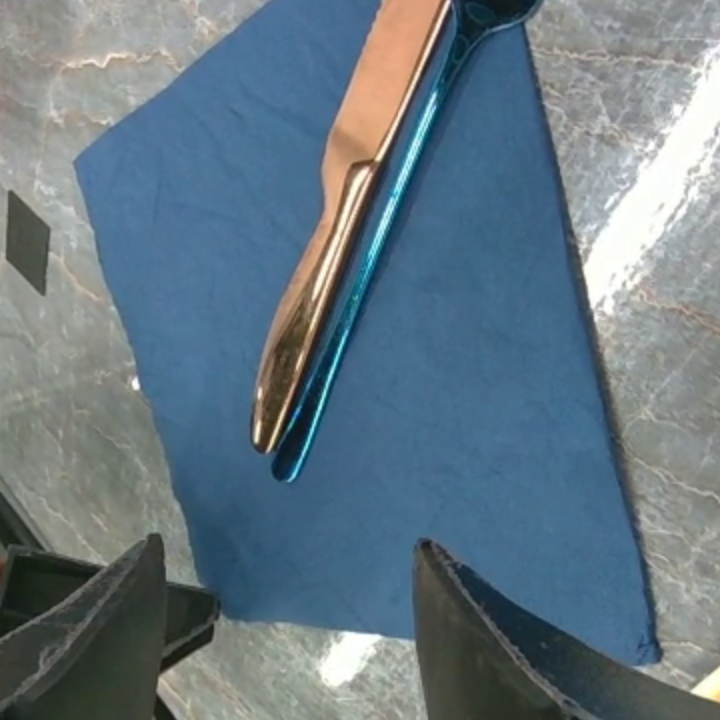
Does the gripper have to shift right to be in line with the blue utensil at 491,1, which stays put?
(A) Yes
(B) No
(A)
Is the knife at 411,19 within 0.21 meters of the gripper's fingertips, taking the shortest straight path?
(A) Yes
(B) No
(A)
